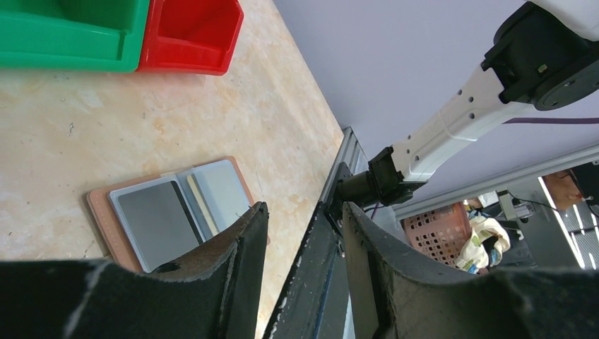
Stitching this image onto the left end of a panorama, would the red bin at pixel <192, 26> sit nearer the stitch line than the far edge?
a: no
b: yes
a: no
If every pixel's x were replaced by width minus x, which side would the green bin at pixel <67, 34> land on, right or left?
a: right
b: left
a: right
